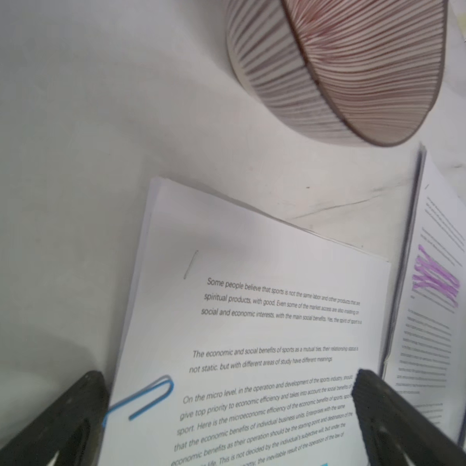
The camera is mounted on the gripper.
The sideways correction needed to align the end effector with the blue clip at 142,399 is 3.2 centimetres to the left.
